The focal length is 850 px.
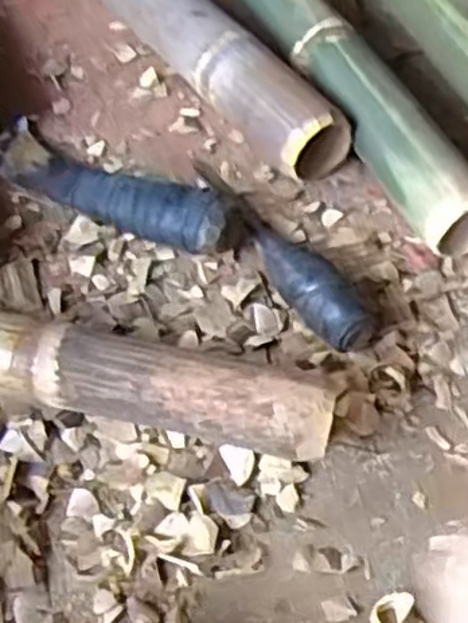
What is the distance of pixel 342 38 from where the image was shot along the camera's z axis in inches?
24.24

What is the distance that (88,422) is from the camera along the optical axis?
51.1 cm

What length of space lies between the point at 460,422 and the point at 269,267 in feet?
0.505

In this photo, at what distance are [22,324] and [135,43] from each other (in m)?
0.321

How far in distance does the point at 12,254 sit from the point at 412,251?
0.897 ft

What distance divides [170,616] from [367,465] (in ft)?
0.464

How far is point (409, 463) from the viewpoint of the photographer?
500 mm

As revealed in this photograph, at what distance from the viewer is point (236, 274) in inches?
22.56

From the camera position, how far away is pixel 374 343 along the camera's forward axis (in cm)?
53.9

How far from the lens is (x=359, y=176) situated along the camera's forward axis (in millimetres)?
617

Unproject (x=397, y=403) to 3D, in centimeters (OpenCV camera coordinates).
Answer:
(10.0, 5.6, 51.5)

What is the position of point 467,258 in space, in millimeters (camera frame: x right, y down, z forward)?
(160, -36, 576)

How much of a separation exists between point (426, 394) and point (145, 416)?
0.174 meters

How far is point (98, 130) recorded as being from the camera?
25.69 inches

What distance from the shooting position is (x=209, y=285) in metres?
0.572

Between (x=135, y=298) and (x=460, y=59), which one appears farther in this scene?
(x=460, y=59)

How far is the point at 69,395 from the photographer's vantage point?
483 millimetres

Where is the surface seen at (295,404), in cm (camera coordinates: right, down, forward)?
(3.4, 5.1, 46.2)

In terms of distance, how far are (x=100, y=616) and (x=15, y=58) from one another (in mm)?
458
